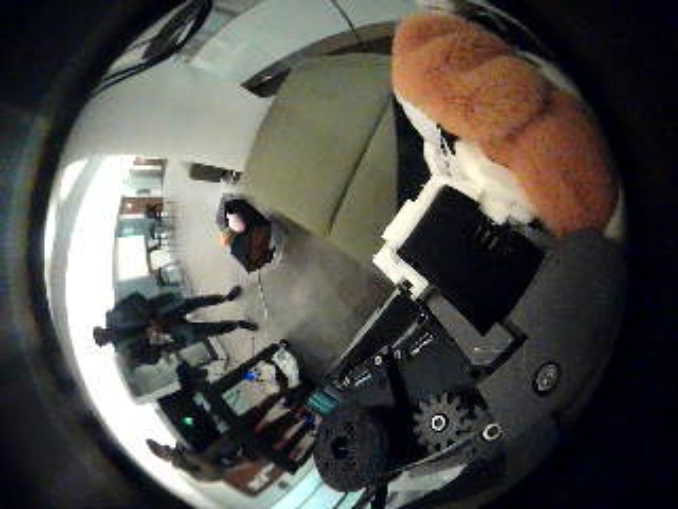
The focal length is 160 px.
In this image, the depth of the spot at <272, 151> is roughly 59.2 centimetres.
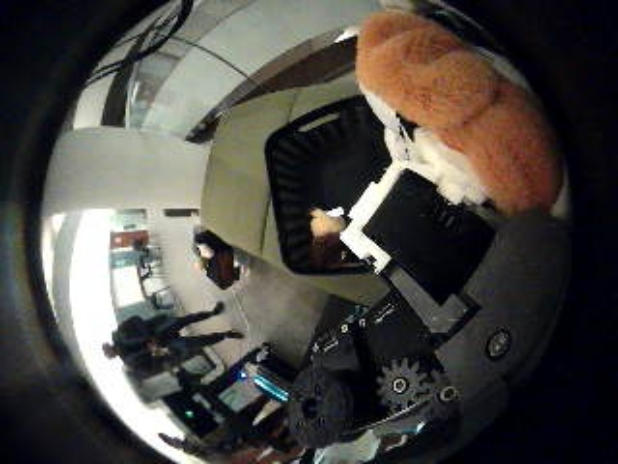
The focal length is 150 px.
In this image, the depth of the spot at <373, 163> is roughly 36.5 centimetres.
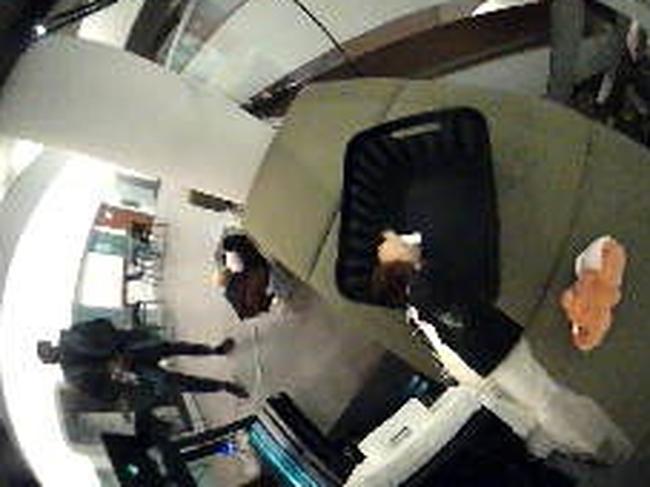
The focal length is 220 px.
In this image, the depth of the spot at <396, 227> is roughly 51.1 centimetres.
